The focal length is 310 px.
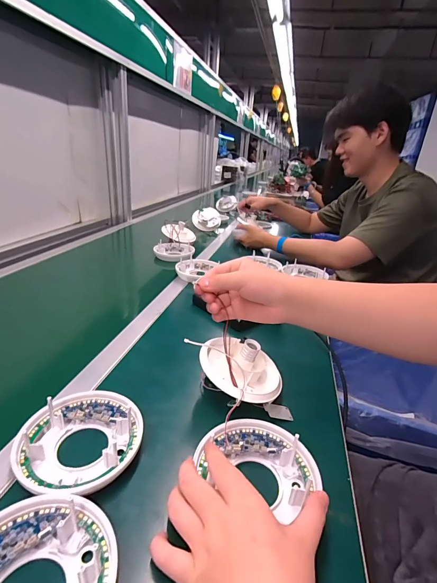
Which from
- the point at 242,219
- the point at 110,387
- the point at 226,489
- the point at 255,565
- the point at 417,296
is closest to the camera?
the point at 255,565

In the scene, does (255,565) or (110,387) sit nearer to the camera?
(255,565)

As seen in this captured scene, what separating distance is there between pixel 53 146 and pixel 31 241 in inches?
14.52

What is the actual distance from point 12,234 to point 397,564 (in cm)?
140.4

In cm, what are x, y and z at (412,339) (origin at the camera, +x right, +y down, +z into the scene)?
(24.3, 6.0, 38.8)

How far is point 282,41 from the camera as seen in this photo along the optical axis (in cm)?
202.1

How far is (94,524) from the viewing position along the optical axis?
278 mm

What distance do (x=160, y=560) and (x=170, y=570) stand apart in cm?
1.0

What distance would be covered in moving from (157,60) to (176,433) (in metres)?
2.433

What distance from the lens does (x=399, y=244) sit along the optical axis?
0.927 metres

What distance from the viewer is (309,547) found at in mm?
249

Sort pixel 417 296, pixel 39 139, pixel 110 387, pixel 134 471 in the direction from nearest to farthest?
pixel 134 471
pixel 417 296
pixel 110 387
pixel 39 139

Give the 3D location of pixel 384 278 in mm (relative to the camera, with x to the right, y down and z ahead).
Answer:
(556, -45, 1043)

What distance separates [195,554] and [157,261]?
820 mm

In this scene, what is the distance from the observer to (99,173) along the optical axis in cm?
132.9

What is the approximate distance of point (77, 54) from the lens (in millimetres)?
1060

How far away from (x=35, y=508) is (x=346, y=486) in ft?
1.027

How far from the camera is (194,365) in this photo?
496 mm

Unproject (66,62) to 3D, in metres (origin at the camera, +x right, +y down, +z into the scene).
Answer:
(-0.540, -0.815, 1.108)

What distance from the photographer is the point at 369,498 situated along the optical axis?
1.531 feet

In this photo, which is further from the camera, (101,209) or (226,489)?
(101,209)

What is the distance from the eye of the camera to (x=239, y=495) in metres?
0.265
